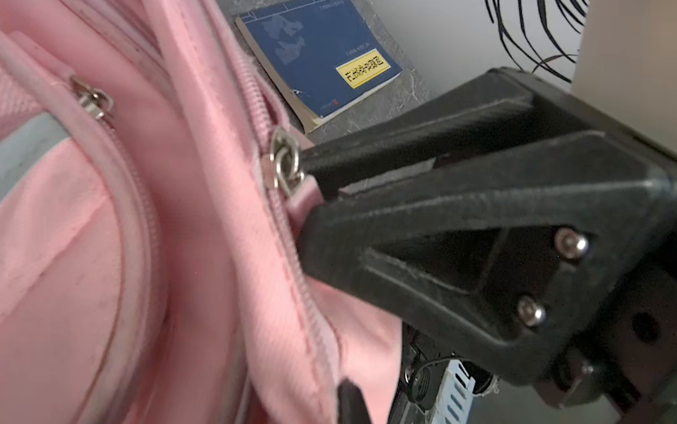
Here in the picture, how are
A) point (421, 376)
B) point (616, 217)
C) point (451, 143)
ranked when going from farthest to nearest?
point (421, 376) > point (451, 143) > point (616, 217)

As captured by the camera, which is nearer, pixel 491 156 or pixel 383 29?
pixel 491 156

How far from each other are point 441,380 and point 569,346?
12.86 inches

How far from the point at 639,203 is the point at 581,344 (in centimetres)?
4.3

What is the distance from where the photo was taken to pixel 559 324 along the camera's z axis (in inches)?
4.55

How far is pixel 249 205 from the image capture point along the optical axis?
97 millimetres

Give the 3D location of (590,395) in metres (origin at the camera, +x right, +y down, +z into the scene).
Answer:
(0.068, 0.045, 0.123)

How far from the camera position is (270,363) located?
0.284ft

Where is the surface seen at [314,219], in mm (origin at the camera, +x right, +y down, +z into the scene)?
(-5, 1, 98)

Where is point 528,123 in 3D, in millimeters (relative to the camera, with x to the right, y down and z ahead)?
(57, -25, 127)

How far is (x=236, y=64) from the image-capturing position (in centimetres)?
11.0

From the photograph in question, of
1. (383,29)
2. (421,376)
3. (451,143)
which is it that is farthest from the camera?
(383,29)

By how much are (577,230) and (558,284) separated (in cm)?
1.5

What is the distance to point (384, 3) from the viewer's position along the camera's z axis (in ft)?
2.012

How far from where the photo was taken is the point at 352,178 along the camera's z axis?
0.381 feet

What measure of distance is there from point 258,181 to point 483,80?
3.06 inches

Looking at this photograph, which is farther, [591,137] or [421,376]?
[421,376]

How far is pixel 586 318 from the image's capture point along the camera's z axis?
11.6 centimetres

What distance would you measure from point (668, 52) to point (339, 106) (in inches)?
13.73

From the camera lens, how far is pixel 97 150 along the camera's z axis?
121mm

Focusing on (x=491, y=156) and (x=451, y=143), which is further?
(x=451, y=143)

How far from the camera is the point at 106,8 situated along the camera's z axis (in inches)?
5.50

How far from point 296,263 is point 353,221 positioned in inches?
0.61
